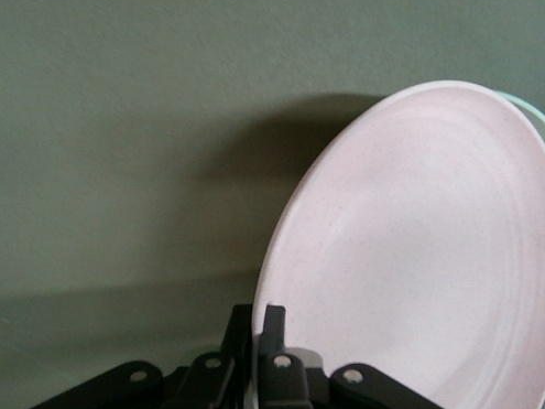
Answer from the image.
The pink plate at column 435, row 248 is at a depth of 0.22 metres.
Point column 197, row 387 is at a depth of 0.11 metres.
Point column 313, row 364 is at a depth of 0.13 metres.
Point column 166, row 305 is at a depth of 0.20 metres.
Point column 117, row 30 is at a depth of 0.17 metres.
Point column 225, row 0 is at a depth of 0.18 metres.
